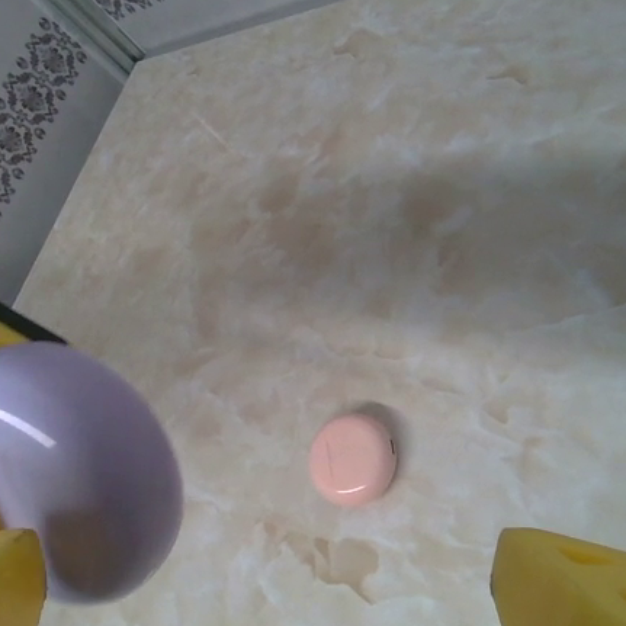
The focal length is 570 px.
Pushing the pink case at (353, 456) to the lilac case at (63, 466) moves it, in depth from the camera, closer
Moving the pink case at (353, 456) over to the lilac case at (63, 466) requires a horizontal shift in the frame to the left.
